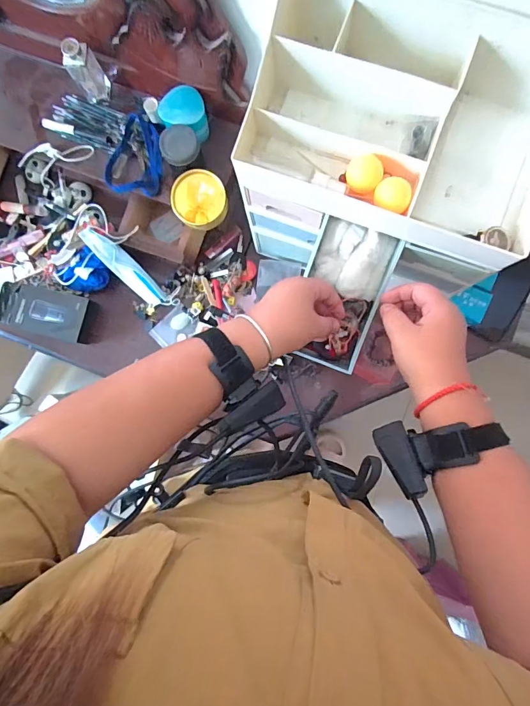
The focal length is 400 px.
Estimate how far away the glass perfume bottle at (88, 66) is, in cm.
61.5
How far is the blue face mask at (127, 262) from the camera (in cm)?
68.3
